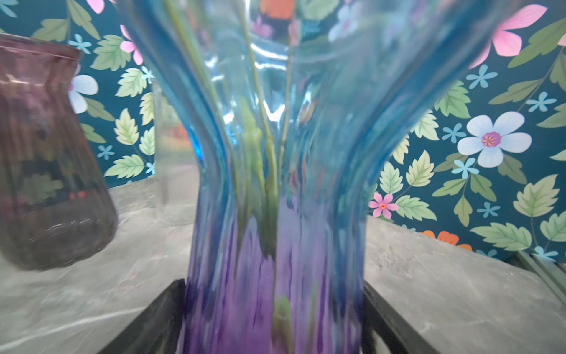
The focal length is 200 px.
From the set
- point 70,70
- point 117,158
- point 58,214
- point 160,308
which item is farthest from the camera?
point 117,158

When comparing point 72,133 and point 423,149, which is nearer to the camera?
point 72,133

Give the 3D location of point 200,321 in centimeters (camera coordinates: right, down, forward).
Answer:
(-3.6, 6.8, 10.1)

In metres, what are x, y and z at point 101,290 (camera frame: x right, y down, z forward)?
(-0.180, 0.110, 0.209)

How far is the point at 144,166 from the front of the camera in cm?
48.4

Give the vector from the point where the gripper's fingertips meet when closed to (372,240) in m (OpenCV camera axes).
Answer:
(0.176, 0.048, 0.247)

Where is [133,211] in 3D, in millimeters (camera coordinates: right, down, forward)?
(-238, 52, 339)

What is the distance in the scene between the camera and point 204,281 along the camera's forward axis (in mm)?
159

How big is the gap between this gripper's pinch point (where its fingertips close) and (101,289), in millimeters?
221

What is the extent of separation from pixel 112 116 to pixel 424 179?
66.0cm

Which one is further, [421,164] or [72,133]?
[421,164]

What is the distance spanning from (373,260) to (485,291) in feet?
0.471

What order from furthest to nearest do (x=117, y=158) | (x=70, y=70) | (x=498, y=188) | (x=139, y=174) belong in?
(x=139, y=174) > (x=117, y=158) > (x=498, y=188) > (x=70, y=70)

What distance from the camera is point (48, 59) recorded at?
178 millimetres

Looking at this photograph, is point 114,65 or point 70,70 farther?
point 114,65

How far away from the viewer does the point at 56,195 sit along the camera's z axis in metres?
0.212

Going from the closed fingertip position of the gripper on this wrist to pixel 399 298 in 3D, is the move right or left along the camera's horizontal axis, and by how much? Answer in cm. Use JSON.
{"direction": "right", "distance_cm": 15.8}

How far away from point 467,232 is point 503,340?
0.802 ft

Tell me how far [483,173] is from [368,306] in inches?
18.00

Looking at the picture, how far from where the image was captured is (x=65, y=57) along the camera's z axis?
188mm

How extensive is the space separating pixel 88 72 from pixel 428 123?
2.126ft

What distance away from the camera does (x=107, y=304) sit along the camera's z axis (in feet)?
0.644

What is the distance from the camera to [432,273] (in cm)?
28.8

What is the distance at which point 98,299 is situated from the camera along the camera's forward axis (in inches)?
7.84

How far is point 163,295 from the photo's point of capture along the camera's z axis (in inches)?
2.87

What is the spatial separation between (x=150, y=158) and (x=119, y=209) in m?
0.181

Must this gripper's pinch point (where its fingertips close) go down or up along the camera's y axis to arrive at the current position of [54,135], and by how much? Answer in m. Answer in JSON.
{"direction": "up", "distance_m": 0.093}
